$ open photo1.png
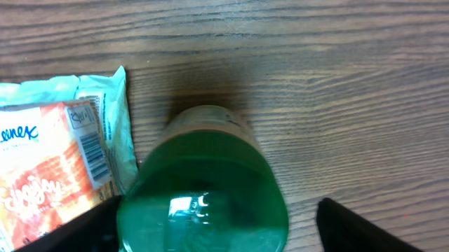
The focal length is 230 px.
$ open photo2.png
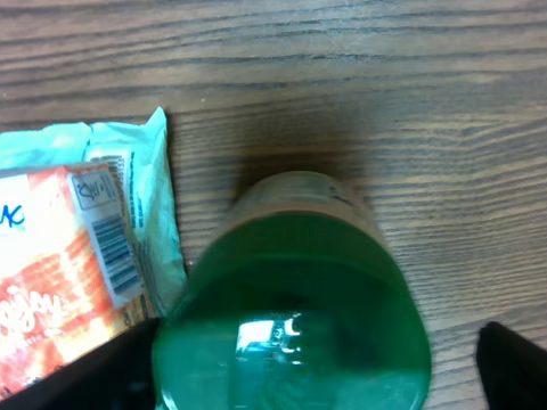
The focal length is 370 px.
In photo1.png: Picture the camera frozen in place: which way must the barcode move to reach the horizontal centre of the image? right
